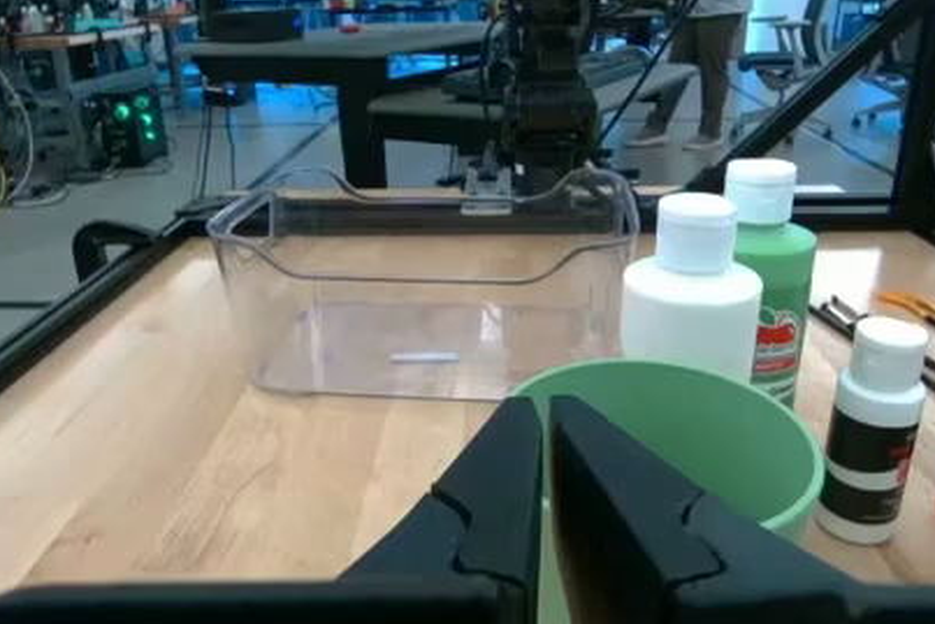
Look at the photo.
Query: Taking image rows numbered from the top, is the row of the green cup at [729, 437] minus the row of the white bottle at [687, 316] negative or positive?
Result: Positive.
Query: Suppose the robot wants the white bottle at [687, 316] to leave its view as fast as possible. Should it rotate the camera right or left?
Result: Left.
